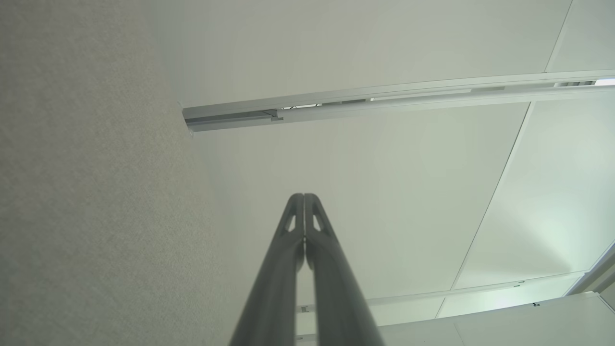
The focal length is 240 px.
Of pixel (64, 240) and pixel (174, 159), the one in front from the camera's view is pixel (64, 240).
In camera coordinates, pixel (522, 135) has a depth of 758 millimeters.
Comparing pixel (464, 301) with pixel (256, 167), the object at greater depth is pixel (464, 301).
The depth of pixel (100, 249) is 173 millimeters.
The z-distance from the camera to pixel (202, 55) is 549 millimeters.
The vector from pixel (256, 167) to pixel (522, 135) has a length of 883 millimeters.
